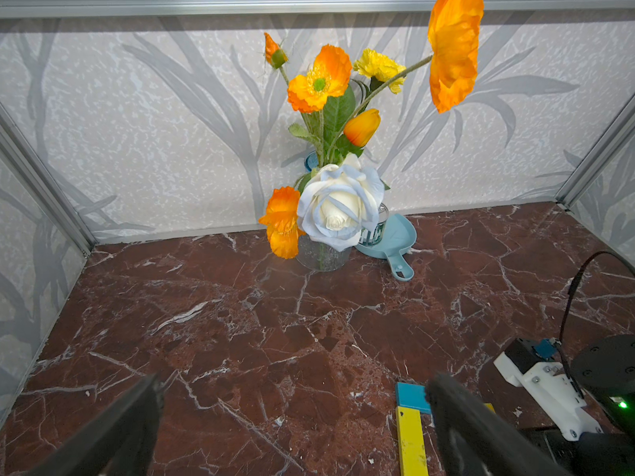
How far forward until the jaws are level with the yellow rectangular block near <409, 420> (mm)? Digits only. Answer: 148
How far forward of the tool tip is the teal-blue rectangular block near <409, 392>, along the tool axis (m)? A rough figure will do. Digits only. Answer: 0.18
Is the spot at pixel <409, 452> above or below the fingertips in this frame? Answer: below
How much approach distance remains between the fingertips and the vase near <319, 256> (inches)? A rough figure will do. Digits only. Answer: 15
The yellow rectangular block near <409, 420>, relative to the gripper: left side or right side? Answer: right
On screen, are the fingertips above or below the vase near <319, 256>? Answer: below
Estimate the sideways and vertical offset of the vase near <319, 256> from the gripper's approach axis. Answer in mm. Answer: 47 right / 178 down
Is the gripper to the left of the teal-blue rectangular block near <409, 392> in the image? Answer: yes
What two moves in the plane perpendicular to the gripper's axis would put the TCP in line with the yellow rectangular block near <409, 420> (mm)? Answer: 150 right / 273 down
